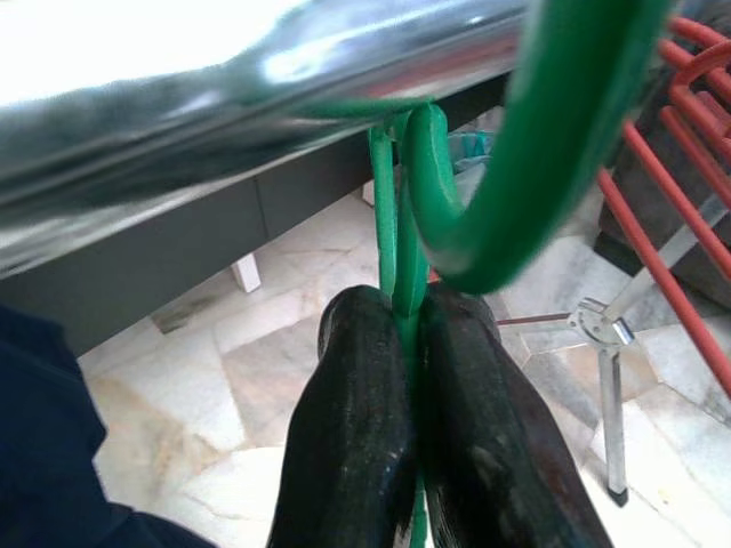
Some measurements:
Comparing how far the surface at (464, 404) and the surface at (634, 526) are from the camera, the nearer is the surface at (464, 404).
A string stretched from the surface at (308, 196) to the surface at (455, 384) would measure 0.785 meters.
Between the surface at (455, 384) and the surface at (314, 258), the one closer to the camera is the surface at (455, 384).
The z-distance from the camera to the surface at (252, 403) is 0.872 meters.
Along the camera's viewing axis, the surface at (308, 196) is 0.825 meters out.
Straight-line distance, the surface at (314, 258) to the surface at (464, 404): 1.024 meters.
